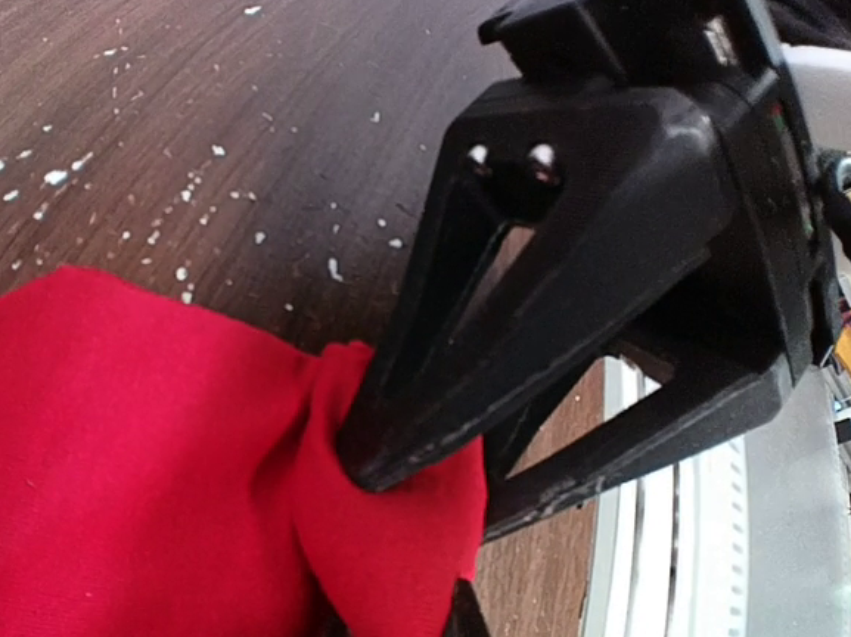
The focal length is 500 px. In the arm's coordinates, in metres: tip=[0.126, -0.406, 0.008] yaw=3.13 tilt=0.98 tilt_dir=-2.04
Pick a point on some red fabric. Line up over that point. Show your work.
Red fabric: at (139, 513)
Going straight down, the gripper lands at: (377, 595)
Offset right in the image ≈ -0.053 m
Offset up in the image ≈ 0.014 m
Image right, in the arm's axes = (cos(yaw), sin(yaw)) = (cos(3.13), sin(3.13)) = (-1.000, 0.012)
Image up, in the arm's axes = (-sin(yaw), cos(yaw)) = (-0.012, -1.000)
Move = offset right × image right + offset up × image up = -0.053 × (-1.000, 0.012) + 0.014 × (-0.012, -1.000) = (0.053, -0.015) m
Target = tip + move = (0.126, -0.406) + (0.053, -0.015) = (0.179, -0.421) m
Length of the move = √(0.053² + (-0.015)²) = 0.055 m
Lined up before the move (within 0.02 m)? 0.055 ≥ 0.02, so no
